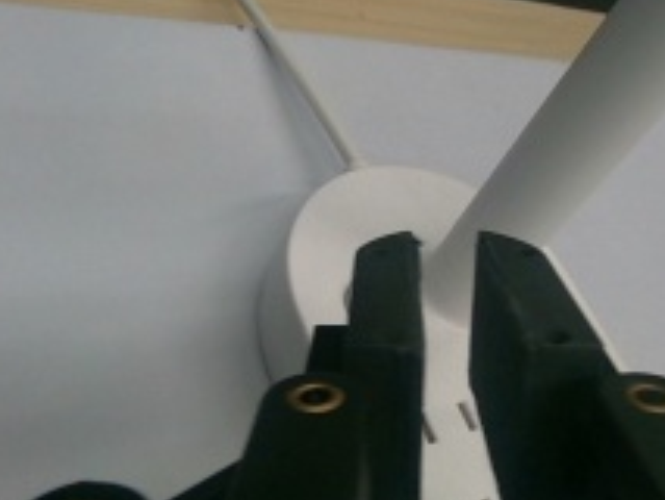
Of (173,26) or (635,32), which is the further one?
(173,26)

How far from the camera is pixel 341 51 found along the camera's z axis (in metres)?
0.307

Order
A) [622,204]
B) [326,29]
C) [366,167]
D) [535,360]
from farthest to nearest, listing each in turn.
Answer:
[326,29]
[622,204]
[366,167]
[535,360]

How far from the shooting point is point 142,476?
0.167 m

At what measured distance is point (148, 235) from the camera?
0.210 metres

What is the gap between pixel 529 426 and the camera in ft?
0.256

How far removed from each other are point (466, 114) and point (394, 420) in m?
0.255

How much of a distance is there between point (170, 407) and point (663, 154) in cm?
30.2

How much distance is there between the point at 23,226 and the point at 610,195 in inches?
9.88

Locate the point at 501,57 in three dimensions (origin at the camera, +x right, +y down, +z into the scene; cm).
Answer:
(9.1, -10.3, 35.7)

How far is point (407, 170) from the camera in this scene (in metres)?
0.222

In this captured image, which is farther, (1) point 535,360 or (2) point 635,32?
(2) point 635,32

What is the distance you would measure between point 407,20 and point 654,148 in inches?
6.15

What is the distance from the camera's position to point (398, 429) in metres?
0.078

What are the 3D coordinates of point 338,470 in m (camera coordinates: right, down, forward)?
(0.001, 0.020, 0.060)

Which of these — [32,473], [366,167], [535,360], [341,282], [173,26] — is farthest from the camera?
[173,26]

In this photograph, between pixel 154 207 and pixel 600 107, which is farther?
pixel 154 207

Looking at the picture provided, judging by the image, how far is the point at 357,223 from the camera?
0.656 ft

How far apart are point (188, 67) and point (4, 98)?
67 millimetres

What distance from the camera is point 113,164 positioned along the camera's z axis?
0.731ft

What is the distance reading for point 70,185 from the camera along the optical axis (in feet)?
0.696

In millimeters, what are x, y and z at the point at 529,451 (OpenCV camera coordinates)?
(23, 24, 79)
